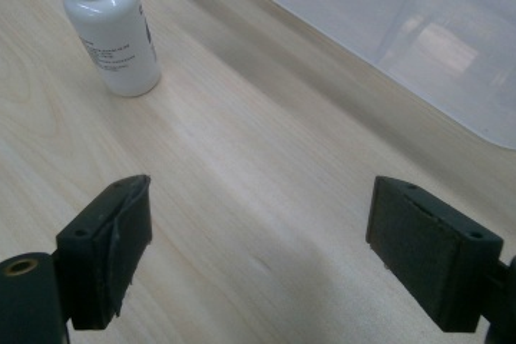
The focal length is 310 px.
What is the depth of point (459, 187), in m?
0.144
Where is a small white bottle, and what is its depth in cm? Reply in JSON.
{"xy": [109, 20], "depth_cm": 12.5}
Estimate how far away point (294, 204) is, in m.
0.142
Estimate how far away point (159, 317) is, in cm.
12.4
